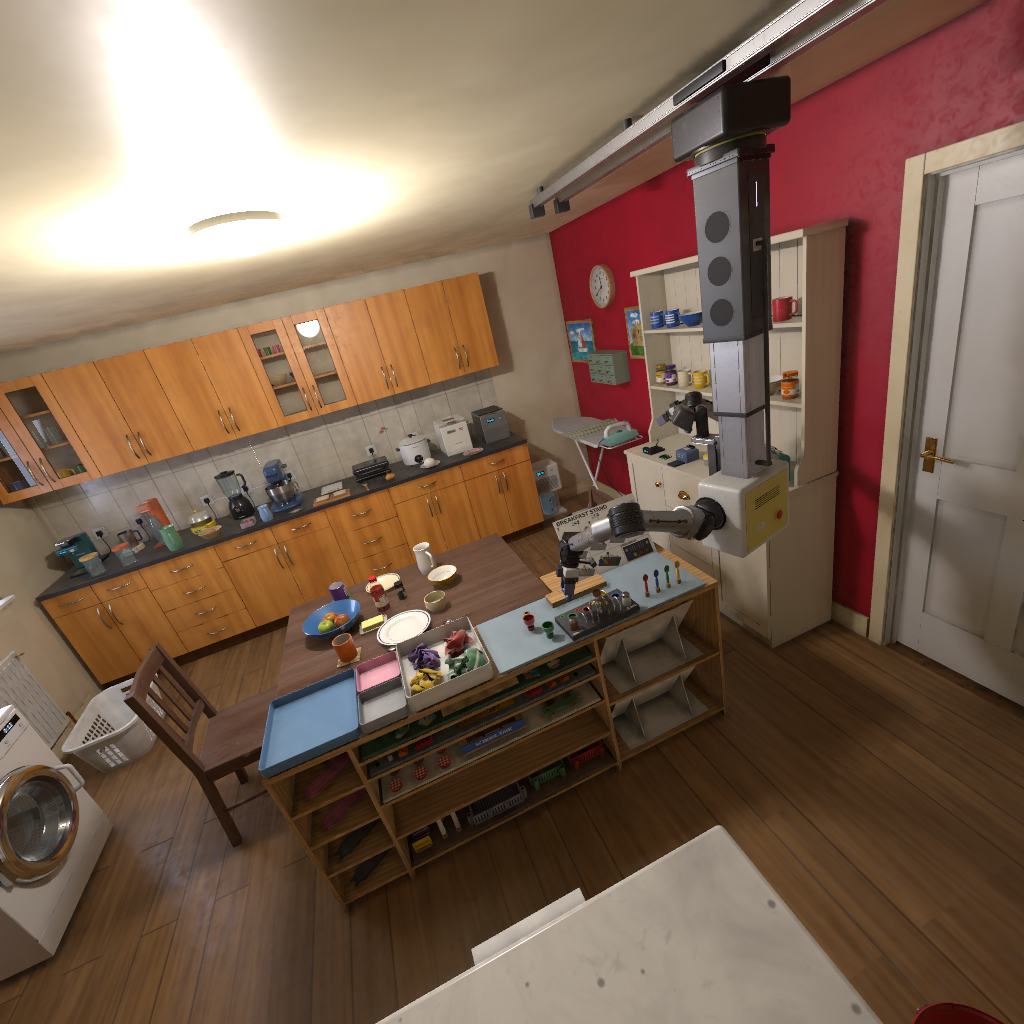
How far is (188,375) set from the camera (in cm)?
335.6

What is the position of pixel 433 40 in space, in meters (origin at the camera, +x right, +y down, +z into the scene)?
(-0.144, -0.866, 0.887)

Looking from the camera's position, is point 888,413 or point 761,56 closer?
point 761,56

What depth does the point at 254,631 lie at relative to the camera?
386.1 cm

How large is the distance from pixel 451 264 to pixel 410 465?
169.0cm

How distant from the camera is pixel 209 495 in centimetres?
389.3

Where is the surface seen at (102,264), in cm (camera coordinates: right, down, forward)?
(-150.4, -90.9, 177.5)

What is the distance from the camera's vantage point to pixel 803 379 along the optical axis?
2080 mm

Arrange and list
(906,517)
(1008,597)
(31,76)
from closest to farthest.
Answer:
(31,76)
(1008,597)
(906,517)

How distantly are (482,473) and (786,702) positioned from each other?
262.9cm

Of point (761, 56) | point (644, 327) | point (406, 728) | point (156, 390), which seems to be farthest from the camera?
point (156, 390)

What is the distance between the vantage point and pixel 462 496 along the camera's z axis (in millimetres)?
4023

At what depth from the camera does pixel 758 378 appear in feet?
5.229

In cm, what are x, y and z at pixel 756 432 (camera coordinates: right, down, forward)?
(84.6, -27.5, 167.2)

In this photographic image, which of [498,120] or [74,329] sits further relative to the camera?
[74,329]

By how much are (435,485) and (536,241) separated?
2.279 metres

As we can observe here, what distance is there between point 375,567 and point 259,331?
1.932 metres

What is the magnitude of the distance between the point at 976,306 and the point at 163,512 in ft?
15.703

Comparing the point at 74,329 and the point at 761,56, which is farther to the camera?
the point at 74,329

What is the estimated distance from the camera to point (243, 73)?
84.3 cm

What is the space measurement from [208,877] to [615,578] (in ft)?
7.237

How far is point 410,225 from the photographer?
2.446 metres

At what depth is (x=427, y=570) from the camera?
2562 millimetres
